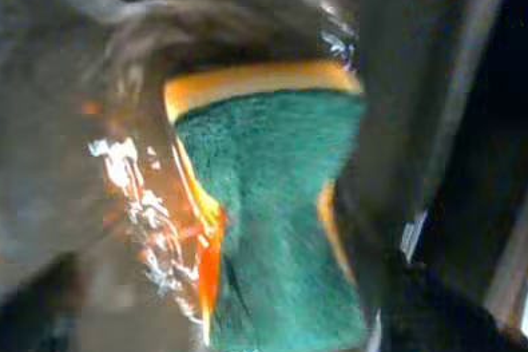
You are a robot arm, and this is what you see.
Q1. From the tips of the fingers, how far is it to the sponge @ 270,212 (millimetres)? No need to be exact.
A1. Estimated at 29mm.

